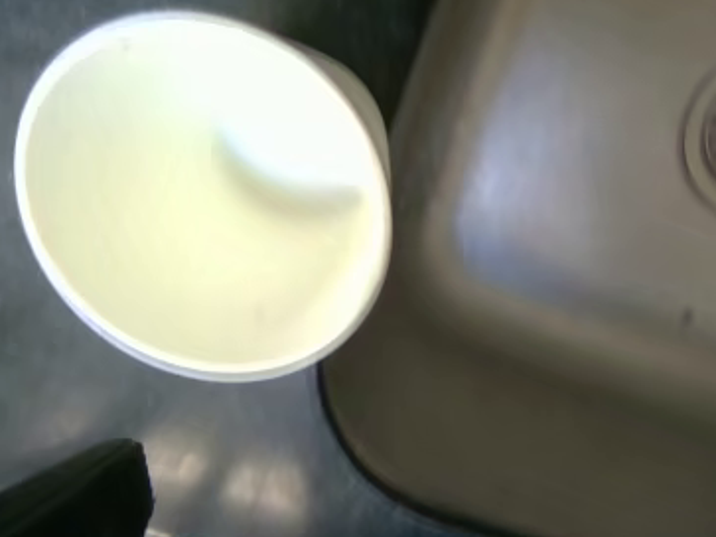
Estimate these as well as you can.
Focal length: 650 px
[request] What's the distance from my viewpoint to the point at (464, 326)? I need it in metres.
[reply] 0.230 m
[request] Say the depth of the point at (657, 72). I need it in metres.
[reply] 0.194 m
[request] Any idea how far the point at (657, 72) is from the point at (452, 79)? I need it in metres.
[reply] 0.066 m
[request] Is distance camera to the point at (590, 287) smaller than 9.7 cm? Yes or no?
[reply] no
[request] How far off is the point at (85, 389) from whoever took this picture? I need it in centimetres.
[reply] 25.6 cm
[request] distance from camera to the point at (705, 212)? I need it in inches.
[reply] 8.1 in
